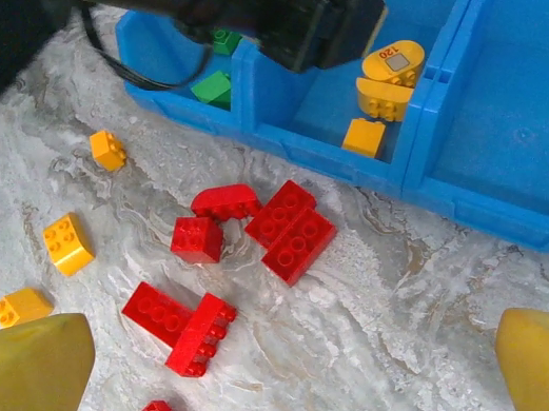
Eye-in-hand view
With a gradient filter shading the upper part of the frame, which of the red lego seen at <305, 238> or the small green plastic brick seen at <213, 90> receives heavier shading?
the small green plastic brick

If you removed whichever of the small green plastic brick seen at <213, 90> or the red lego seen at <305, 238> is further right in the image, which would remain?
the small green plastic brick

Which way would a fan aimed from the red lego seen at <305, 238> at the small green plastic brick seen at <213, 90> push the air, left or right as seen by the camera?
left

